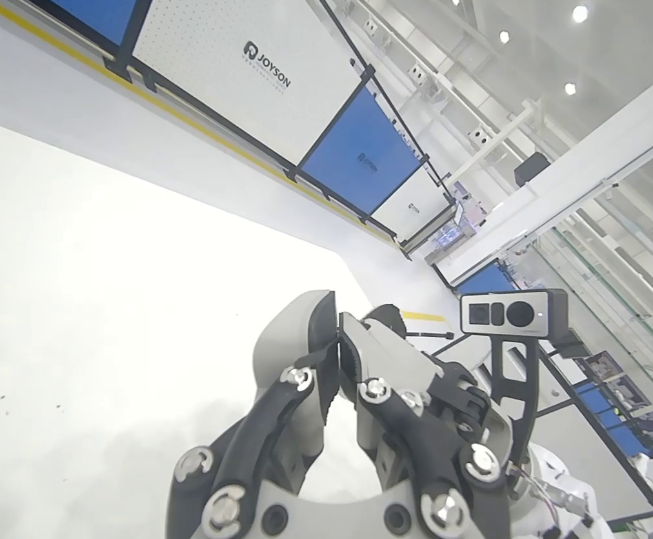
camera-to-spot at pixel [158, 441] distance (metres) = 0.23
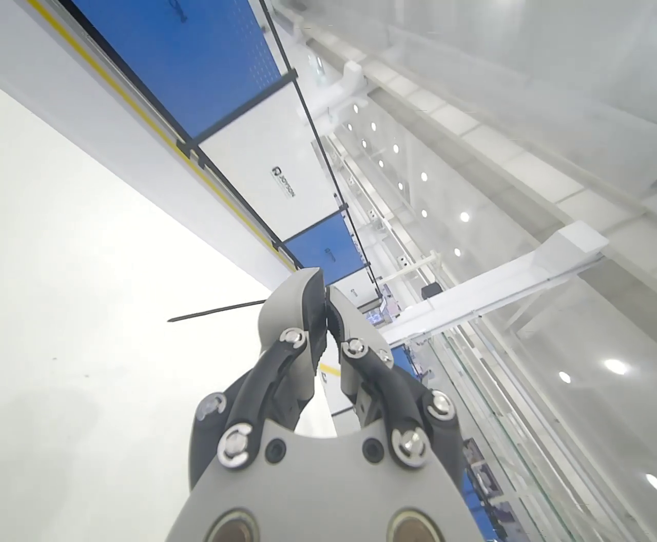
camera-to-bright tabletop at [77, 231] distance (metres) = 0.26
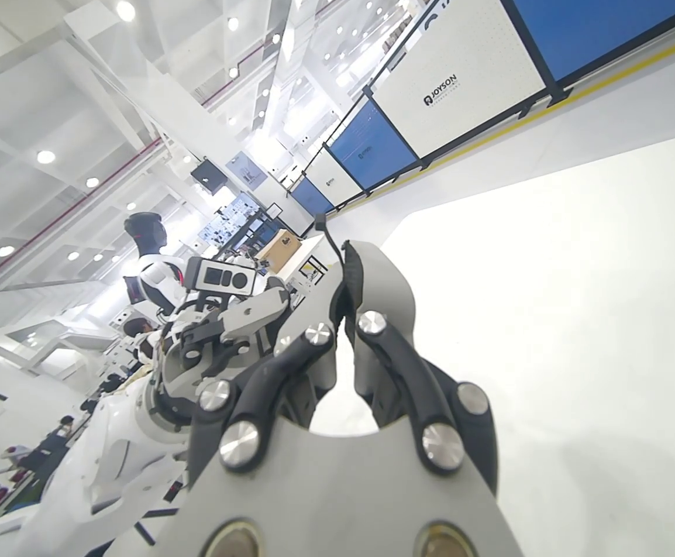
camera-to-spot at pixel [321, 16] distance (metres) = 4.83
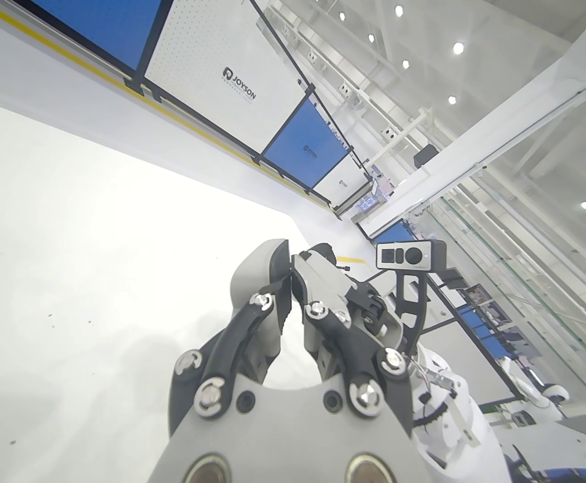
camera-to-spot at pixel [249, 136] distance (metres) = 2.02
